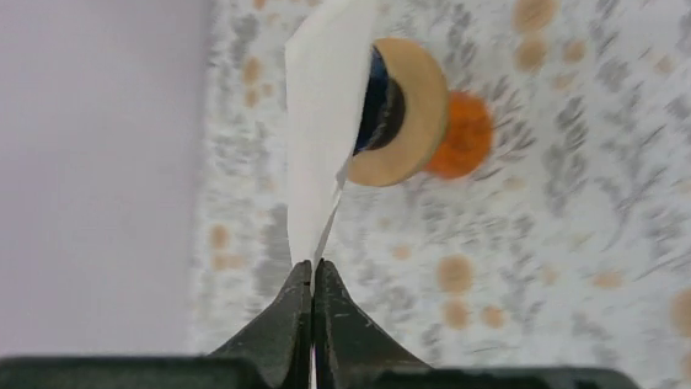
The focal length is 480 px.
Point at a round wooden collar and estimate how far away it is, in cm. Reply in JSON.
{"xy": [385, 166], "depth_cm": 38.0}
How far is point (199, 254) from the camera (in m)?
0.799
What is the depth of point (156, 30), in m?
0.740
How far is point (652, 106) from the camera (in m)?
0.381
